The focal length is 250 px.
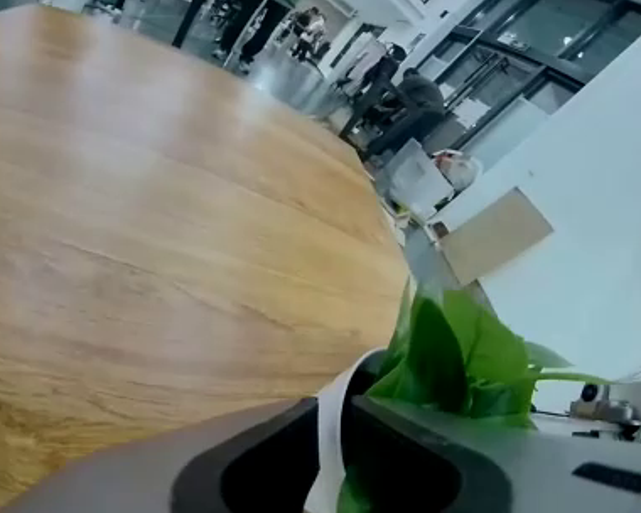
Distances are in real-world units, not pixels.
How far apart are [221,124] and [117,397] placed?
1.397 ft

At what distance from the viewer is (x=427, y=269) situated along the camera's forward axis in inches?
78.42

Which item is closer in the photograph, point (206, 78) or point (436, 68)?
point (206, 78)

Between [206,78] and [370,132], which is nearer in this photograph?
[206,78]

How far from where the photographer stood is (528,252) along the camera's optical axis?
197.9 cm

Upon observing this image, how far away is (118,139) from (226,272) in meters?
0.216

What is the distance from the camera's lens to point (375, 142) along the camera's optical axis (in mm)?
2477

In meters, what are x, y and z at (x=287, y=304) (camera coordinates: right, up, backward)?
(-0.034, -0.049, -0.258)

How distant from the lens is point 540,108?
2422mm

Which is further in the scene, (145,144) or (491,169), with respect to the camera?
(491,169)

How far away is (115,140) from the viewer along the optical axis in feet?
0.804

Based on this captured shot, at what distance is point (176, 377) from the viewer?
0.511ft

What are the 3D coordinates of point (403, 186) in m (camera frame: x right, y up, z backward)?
(0.938, 0.806, -2.767)

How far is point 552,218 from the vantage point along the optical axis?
1.842 m

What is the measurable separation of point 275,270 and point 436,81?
526.3 cm

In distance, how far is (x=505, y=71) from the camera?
2.856 metres

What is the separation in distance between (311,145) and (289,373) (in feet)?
1.732
